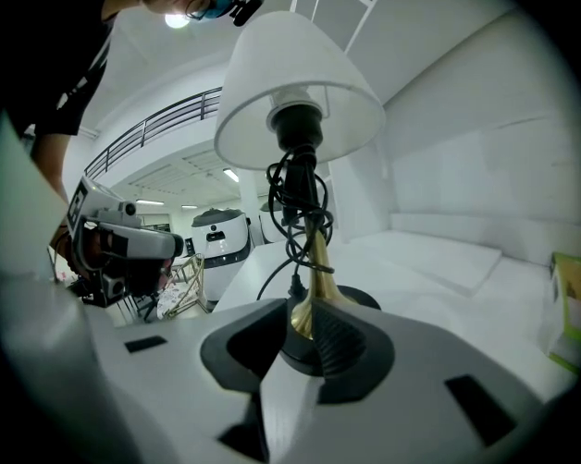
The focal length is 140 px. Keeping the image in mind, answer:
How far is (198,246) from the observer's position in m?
1.143

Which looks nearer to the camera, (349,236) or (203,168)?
(349,236)

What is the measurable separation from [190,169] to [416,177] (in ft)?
13.199

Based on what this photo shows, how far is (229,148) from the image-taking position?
0.385ft

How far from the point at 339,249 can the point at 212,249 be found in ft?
3.701

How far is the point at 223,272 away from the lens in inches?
47.11

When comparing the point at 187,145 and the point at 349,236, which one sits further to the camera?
the point at 187,145

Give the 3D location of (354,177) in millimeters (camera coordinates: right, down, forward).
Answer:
(236, -202, 465)

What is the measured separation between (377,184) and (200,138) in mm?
2678

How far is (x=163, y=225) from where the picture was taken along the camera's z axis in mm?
3945

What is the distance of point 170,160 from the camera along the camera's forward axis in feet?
6.632

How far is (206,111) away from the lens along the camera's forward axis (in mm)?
1887

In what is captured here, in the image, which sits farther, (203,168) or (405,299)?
(203,168)

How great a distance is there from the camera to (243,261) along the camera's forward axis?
4.220 ft

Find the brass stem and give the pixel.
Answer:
[315,263]

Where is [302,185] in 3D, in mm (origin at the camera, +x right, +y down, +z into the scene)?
(11, -43, 124)

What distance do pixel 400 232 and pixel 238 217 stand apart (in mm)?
1267

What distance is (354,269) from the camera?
0.296 meters
